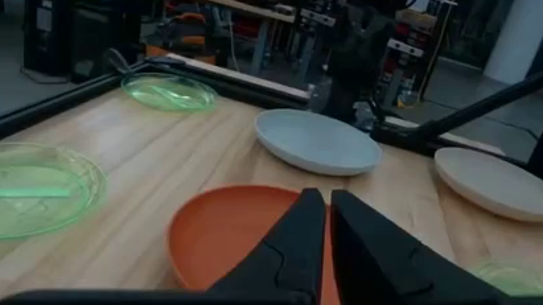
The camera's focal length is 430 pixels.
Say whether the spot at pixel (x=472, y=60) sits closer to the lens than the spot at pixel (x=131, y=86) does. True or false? False.
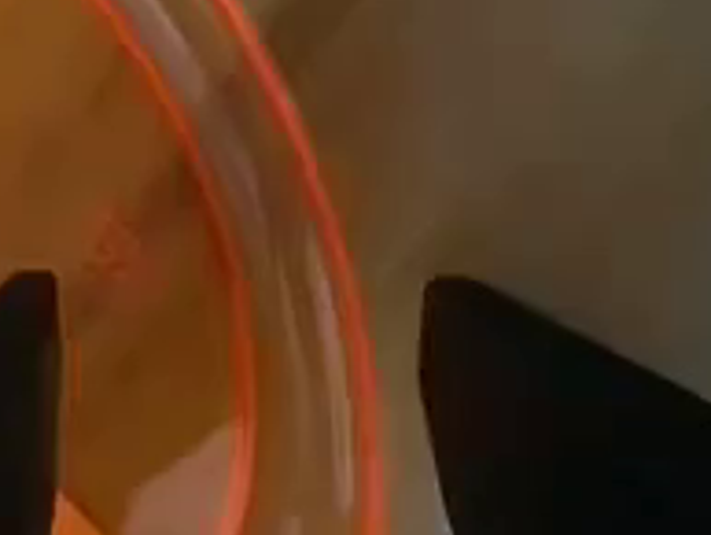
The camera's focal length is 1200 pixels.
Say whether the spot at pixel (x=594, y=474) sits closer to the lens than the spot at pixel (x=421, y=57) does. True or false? True.
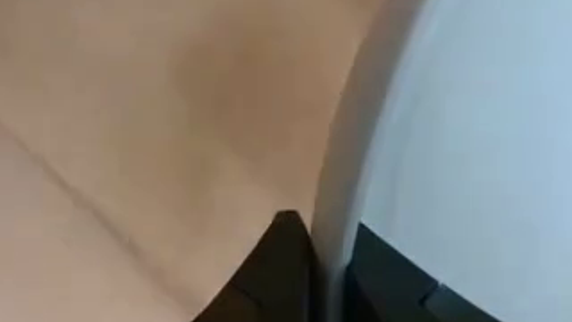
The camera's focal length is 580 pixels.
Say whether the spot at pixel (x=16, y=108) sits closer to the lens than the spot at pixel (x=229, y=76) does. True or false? True.
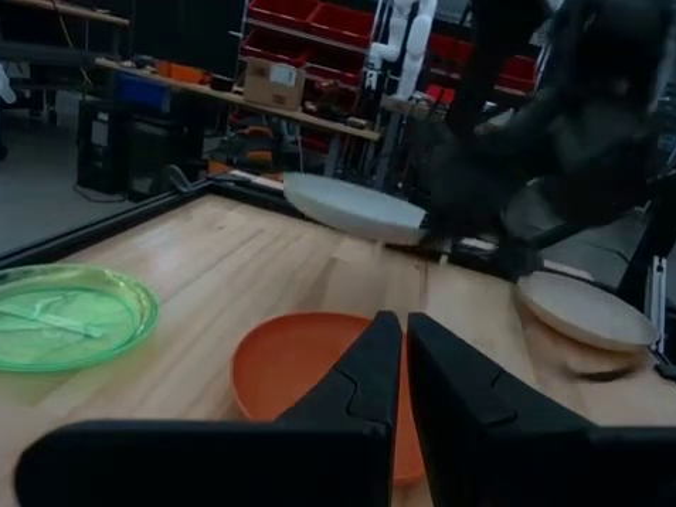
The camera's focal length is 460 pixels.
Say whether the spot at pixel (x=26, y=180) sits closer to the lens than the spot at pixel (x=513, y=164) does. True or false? False.
